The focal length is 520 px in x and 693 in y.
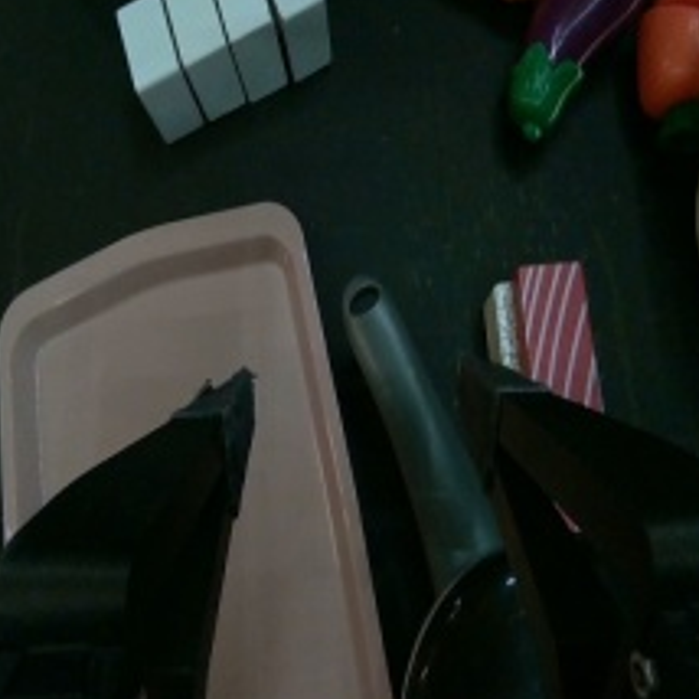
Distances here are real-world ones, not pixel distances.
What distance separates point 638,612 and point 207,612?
78mm

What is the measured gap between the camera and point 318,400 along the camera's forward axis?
226 mm

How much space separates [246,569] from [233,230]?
116 millimetres

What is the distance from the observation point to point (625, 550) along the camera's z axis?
78 millimetres

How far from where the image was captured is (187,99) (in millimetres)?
241

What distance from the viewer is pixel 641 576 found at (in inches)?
2.95

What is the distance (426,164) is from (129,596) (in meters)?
0.21

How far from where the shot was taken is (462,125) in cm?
25.2

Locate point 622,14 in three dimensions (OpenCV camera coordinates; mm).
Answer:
(121, -112, 226)

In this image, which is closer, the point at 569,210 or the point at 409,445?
the point at 409,445

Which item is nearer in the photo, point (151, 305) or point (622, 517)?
point (622, 517)

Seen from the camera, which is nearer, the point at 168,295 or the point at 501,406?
the point at 501,406

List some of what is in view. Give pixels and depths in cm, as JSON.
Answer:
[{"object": "eggplant", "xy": [576, 8], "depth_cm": 22.4}, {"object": "black pan handle", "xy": [406, 400], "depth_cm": 19.4}, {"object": "striped card", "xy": [563, 318], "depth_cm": 20.2}, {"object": "pink tray", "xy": [142, 400], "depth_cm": 23.7}]

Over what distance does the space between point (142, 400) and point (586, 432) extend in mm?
199

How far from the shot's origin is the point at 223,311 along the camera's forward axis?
0.794 feet

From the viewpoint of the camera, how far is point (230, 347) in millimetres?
239

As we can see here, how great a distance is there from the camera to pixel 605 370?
0.23 m

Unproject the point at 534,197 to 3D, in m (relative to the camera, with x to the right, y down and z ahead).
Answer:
(0.087, -0.054, 0.242)
